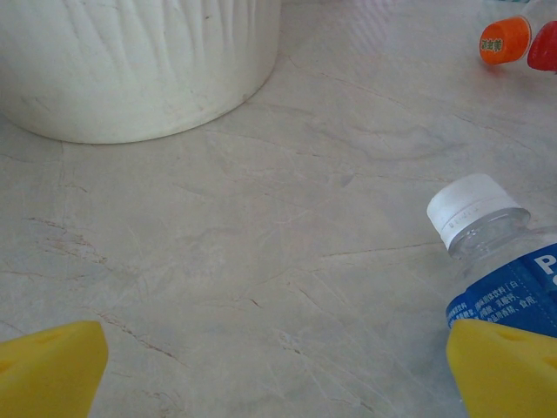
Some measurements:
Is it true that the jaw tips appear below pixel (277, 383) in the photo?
no
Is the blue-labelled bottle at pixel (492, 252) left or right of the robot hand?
right
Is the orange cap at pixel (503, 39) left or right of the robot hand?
right
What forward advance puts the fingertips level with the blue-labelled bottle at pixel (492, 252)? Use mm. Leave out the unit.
34
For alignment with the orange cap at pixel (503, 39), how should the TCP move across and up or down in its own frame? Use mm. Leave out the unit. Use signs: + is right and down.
[165, -76]
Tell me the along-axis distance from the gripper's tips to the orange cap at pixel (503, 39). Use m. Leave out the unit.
0.204
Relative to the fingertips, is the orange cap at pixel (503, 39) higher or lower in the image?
higher
